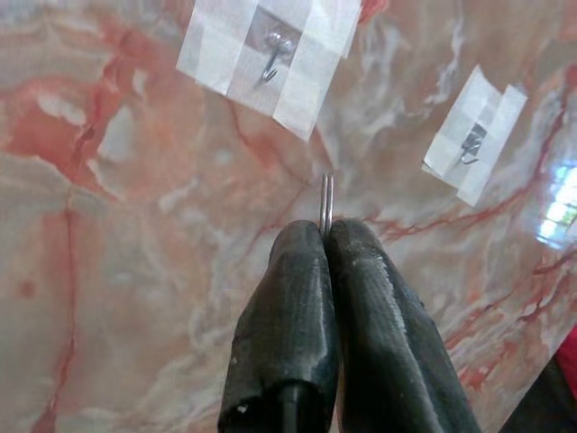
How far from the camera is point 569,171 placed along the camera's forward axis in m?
0.440

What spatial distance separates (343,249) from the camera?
0.253 ft

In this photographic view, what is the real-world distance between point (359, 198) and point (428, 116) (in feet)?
0.305

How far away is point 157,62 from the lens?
0.213 meters

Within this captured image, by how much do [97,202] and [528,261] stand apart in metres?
0.524

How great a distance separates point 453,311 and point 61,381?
0.426 meters

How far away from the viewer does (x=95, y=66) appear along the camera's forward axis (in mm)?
201

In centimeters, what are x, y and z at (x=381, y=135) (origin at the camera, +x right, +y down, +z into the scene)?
(7.9, -6.3, 30.2)

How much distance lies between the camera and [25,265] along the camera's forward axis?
8.96 inches

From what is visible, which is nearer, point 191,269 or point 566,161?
point 191,269

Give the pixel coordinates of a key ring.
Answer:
(326, 199)

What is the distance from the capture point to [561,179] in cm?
44.0

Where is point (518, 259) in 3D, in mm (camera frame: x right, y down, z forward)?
(307, 63, 477)

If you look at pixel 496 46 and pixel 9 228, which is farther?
pixel 496 46

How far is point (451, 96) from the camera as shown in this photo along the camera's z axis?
12.42 inches

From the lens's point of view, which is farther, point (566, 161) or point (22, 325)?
point (566, 161)

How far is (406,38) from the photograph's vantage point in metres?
0.273

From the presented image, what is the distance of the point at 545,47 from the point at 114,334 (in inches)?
17.90
